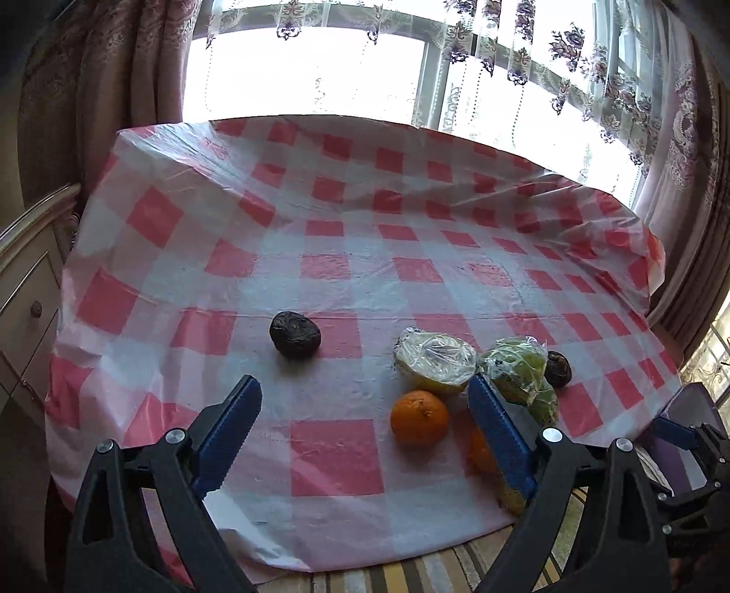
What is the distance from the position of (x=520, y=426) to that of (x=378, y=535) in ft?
0.38

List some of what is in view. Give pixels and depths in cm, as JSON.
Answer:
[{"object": "wrapped green fruit", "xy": [520, 374], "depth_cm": 16.4}, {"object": "red-and-white checked cloth", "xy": [338, 269], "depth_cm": 32.6}, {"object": "dark wrinkled fruit", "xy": [295, 334], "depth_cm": 20.9}, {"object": "plastic-wrapped yellowish fruit", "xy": [436, 363], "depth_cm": 19.0}]

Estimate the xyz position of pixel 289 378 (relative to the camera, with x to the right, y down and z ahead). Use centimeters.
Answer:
(-5.8, 5.7, 20.3)

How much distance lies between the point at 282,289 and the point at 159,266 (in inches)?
5.59

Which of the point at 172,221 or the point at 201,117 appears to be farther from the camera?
the point at 201,117

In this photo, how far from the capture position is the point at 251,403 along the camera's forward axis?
0.10 m

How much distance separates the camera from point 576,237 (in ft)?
1.59

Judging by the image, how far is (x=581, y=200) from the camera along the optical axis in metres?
0.47

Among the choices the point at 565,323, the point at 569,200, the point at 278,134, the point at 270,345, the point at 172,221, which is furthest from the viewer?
the point at 569,200

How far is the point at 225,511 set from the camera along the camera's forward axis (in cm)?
10.9

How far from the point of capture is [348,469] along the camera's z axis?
15.5 cm

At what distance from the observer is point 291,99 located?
0.49 metres

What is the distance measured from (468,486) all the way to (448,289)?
0.739 ft

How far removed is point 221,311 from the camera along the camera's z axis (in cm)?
24.5

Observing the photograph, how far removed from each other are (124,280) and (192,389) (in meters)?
0.14

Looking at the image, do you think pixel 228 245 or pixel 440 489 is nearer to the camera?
pixel 440 489

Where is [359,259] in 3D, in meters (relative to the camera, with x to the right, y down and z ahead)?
(-0.009, -0.055, 0.352)

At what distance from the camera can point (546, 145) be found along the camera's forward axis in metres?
0.61
